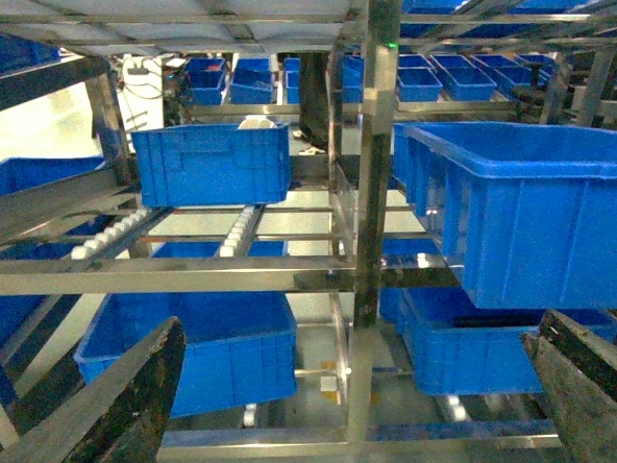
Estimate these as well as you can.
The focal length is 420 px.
Distance between the steel post at (373, 217) and the surface at (55, 26) please
Report lengths in metres.
=> About 0.655 m.
Distance between the surface at (409, 175) and the surface at (569, 437) please
Report lengths in metres.
=> About 0.761 m.
Distance between the surface at (245, 205) and the surface at (336, 313) please
Report lengths in metres.
=> About 0.559 m.
Distance between the surface at (245, 261) and the surface at (171, 40) please
Report lengths in metres.
=> About 0.547 m.
The surface at (245, 261) and the surface at (55, 26): which one is nearer to the camera?
=> The surface at (245, 261).
Estimate the distance from the camera to the steel post at (373, 217). Report lengths in metres.
=> About 0.581 m.
